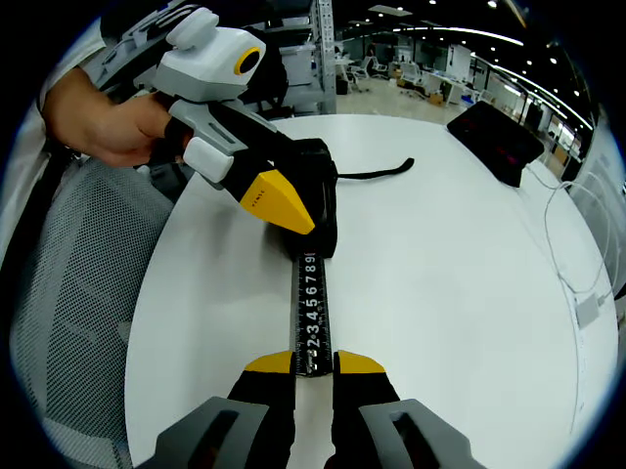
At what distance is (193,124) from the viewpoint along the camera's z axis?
100mm

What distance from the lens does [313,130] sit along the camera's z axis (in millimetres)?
351

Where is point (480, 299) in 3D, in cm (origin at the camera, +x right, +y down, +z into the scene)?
(16.1, 4.9, 15.0)

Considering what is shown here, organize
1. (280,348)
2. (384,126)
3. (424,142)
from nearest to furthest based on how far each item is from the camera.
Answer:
(280,348), (424,142), (384,126)

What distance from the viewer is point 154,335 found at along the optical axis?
14.4 cm

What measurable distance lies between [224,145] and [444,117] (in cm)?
361.5

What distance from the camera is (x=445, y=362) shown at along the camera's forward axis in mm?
124

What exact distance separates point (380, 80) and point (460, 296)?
5.46 metres

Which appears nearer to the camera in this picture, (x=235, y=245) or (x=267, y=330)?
(x=267, y=330)

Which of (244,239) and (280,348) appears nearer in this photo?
(280,348)

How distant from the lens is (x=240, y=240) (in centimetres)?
20.4

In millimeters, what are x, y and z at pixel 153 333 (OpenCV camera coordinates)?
(-160, 84, 145)

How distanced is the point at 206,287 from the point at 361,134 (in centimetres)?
34.8

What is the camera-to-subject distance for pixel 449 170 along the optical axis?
0.873ft

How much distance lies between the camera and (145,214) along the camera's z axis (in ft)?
0.70

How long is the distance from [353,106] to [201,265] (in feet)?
9.91

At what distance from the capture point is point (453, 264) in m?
0.17

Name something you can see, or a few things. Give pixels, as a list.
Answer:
- grey mesh chair [77, 293]
